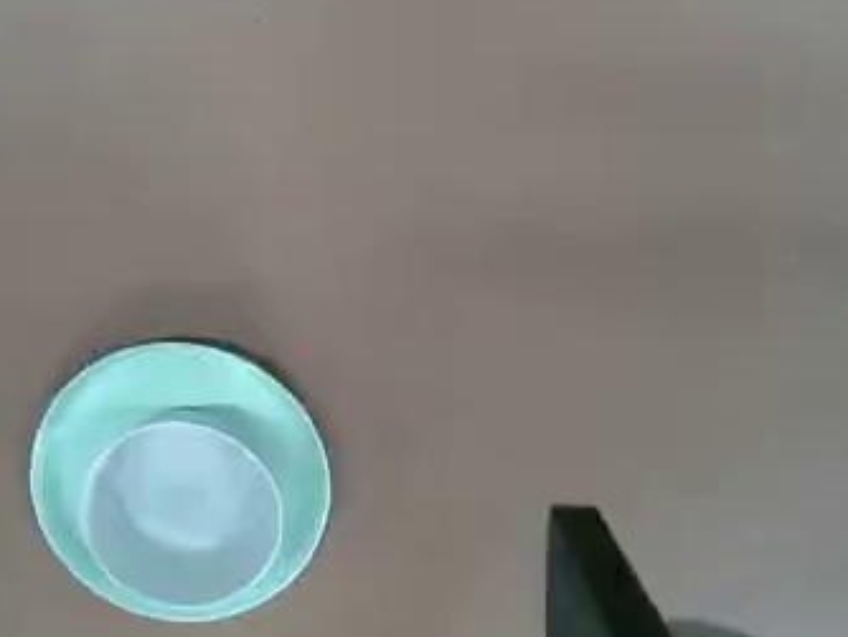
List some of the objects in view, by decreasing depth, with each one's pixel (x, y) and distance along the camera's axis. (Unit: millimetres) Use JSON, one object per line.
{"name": "white cup", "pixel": [181, 511], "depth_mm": 618}
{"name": "mint green plate", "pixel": [125, 389], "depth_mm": 605}

